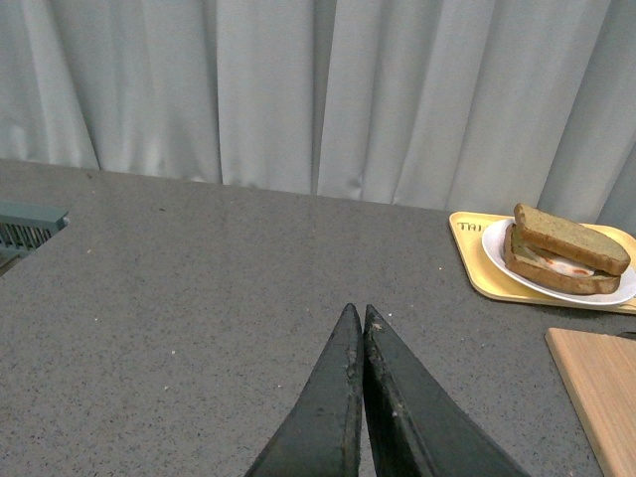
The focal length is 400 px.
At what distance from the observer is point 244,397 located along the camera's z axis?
37.3 cm

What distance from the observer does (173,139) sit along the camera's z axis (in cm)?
72.1

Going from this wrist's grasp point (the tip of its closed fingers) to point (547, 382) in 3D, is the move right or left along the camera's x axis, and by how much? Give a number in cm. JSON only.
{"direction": "right", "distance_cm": 23.1}

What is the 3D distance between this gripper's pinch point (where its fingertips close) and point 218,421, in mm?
300

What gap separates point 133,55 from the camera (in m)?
0.663

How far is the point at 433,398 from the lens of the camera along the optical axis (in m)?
0.067

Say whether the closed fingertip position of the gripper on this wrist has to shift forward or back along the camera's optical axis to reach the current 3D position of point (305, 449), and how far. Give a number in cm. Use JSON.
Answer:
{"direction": "back", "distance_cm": 4.5}

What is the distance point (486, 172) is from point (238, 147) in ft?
1.431

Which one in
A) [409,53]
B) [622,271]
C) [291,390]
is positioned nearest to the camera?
[291,390]

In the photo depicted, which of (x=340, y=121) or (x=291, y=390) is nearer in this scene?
(x=291, y=390)

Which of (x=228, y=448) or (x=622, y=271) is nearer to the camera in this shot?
(x=228, y=448)

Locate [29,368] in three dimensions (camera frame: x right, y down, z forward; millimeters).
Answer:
(-281, 121, 384)

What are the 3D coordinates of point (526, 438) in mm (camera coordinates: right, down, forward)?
(189, 176, 356)

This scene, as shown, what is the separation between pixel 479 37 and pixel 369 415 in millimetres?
619

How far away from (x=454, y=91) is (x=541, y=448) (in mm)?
487

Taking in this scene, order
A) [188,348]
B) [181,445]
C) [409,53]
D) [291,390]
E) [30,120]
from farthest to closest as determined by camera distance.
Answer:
[30,120]
[409,53]
[188,348]
[291,390]
[181,445]

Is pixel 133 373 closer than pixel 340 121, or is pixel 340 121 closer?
pixel 133 373

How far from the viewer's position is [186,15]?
1.978 feet

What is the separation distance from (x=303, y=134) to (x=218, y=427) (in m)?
0.490

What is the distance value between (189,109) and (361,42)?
0.314 metres

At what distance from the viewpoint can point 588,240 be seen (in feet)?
1.709

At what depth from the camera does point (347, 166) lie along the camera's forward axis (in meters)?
0.702

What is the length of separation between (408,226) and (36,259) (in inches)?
21.99

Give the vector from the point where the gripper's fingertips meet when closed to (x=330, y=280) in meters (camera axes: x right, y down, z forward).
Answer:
(0.007, 0.030, 0.432)

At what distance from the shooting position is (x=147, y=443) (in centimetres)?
32.8

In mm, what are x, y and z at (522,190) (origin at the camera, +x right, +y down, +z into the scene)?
(352, -93, 679)

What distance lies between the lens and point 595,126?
61.8cm
